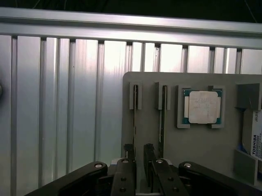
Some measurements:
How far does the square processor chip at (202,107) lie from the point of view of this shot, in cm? About 21.0 cm.
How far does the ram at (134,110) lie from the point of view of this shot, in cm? About 20.1 cm.
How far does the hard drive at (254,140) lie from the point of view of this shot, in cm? About 19.8 cm.
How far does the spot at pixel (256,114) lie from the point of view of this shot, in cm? About 19.7 cm.
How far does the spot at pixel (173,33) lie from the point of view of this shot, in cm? About 22.8 cm.
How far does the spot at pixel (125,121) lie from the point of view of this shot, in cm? About 22.5 cm.
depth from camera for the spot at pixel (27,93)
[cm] About 22.5 cm.
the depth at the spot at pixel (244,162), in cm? About 20.9 cm.
